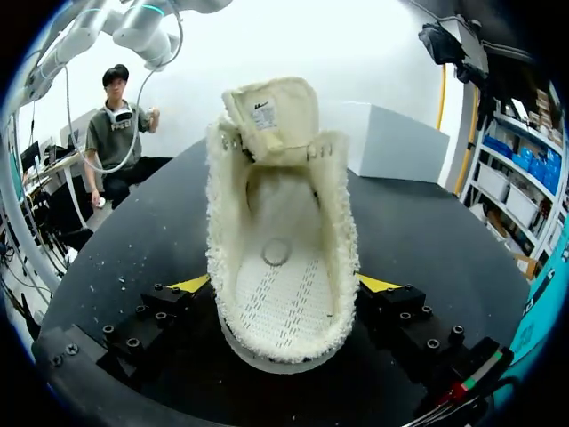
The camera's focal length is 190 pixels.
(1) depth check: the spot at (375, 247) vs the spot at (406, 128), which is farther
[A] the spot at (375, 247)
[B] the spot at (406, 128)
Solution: [B] the spot at (406, 128)
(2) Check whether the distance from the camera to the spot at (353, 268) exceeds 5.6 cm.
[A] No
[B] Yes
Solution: [B] Yes
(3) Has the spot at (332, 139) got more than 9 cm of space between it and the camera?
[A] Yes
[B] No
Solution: [A] Yes
